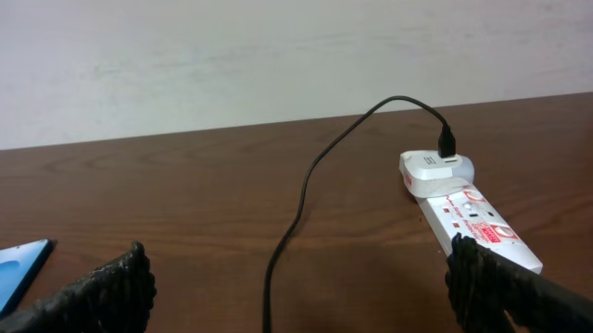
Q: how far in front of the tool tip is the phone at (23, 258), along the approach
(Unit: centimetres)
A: 19.9
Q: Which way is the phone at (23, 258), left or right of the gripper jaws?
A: left
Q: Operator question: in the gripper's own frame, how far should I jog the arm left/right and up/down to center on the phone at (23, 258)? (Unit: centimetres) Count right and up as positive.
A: (-31.9, -17.5)
